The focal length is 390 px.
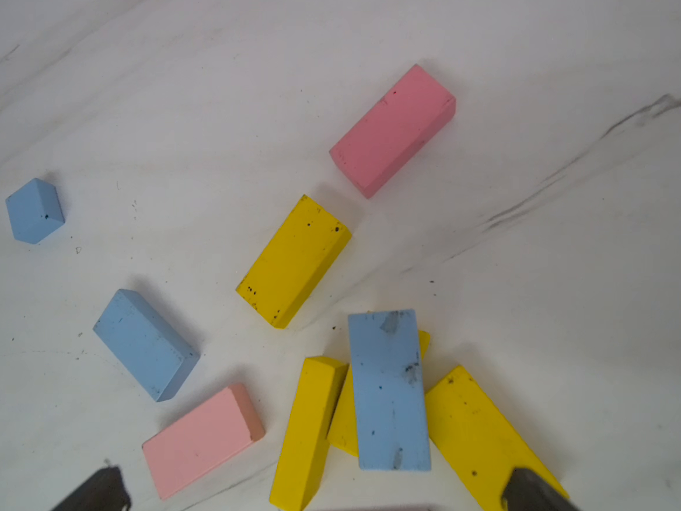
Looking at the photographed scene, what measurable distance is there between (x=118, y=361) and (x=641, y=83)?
0.308 m

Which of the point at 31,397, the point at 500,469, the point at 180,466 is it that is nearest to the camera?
the point at 500,469

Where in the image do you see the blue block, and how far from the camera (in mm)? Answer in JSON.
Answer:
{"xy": [388, 390], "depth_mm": 163}

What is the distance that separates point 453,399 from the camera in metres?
0.172

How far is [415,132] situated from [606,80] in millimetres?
92

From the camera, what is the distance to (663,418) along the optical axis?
0.556ft

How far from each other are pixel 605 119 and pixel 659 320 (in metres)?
0.089

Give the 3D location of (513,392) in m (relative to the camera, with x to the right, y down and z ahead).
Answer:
(0.077, 0.058, 0.182)

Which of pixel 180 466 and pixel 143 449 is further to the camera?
pixel 143 449

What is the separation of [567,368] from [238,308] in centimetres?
16.3

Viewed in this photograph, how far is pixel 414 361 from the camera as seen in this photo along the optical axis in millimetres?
164

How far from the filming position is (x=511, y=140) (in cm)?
20.5

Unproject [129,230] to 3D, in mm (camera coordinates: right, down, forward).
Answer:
(-136, -14, 242)

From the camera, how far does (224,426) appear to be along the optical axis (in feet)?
0.624

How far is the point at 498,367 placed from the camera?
0.185 m

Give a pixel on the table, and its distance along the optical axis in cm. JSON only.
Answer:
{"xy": [613, 27], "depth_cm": 20.6}

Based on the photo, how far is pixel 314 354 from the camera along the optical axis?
203 mm

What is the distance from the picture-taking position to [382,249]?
0.207 meters

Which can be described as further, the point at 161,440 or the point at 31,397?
the point at 31,397
